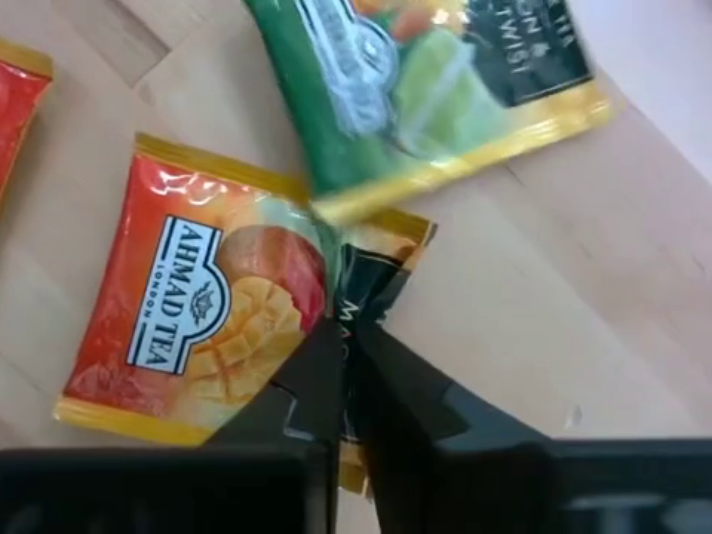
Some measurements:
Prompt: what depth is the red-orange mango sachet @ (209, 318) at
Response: 10.0 centimeters

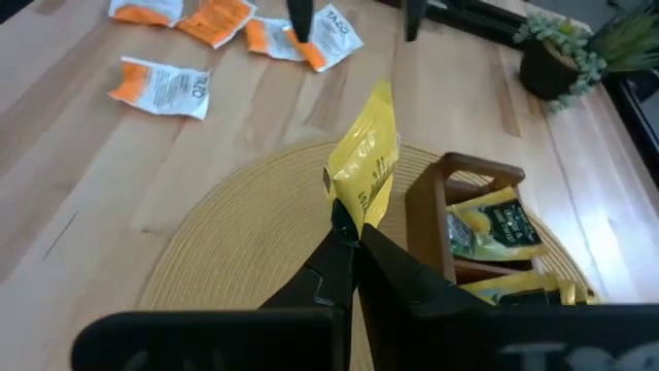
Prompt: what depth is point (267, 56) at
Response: 36.3 centimeters

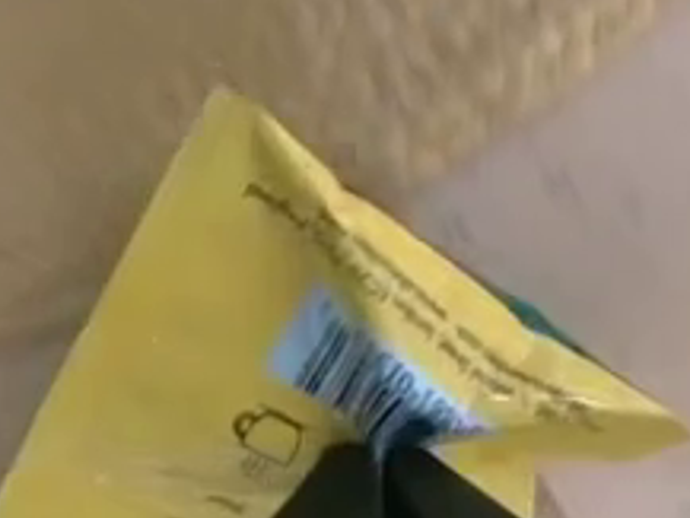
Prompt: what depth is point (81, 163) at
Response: 11.8 centimeters

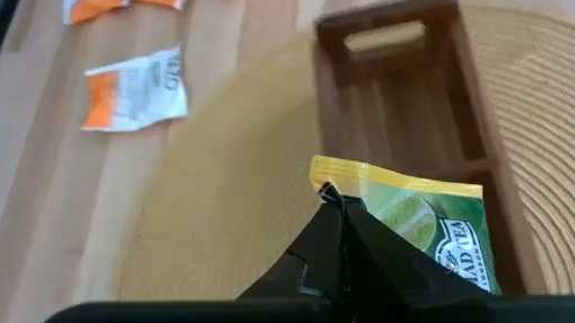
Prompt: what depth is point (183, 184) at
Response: 24.5 centimeters

